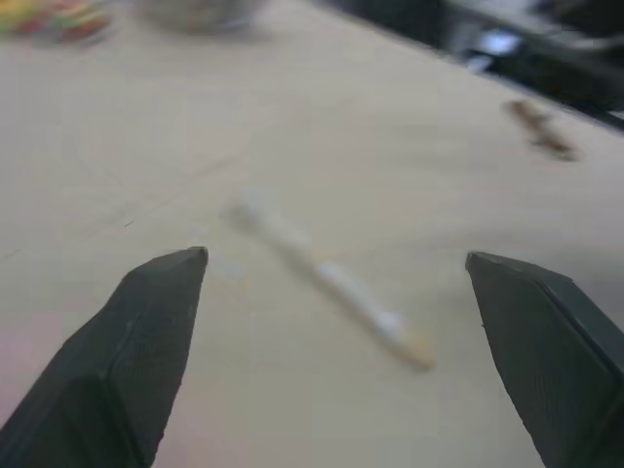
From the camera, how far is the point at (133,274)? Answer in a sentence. The range from the camera to the point at (133,274) is 0.076 m.
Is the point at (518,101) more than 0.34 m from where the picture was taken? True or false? true
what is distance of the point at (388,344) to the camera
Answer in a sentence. The point at (388,344) appears at a camera distance of 0.232 m.
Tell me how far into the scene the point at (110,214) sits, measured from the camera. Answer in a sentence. The point at (110,214) appears at a camera distance of 0.281 m.
